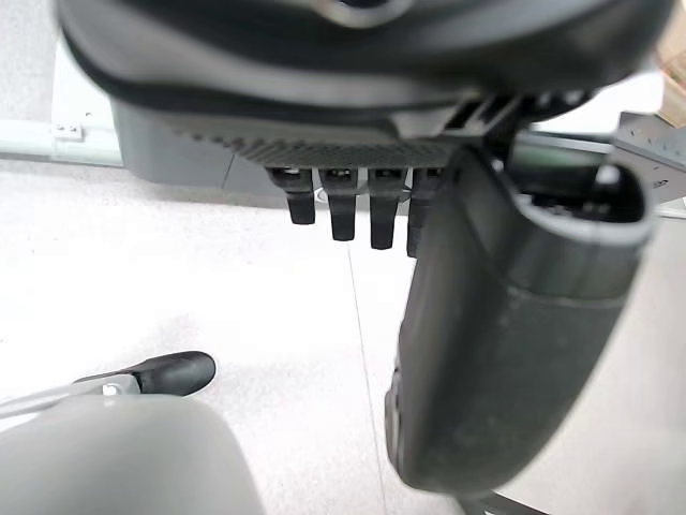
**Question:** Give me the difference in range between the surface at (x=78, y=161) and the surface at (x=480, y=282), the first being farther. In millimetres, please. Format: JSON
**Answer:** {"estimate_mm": 448}

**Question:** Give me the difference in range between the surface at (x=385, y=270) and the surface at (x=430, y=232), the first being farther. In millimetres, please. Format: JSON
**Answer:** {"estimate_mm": 600}

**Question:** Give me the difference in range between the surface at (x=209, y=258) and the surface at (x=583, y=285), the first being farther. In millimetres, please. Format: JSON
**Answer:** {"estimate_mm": 514}

